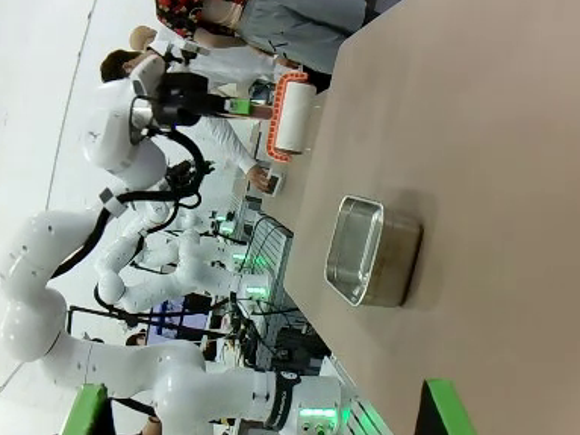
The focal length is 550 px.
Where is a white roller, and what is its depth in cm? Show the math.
Pixel: (299, 96)
Edges: (287, 150), (302, 83)
Size in the image = sqrt((302 - 287)^2 + (150 - 83)^2) = 69 px
Actual size ≈ 10.2 cm
Distance from the camera = focal length * actual size / size in the image = 550 * 10.2 / 69 = 81.3 cm
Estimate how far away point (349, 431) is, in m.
1.07
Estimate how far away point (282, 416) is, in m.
1.12
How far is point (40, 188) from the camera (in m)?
4.51
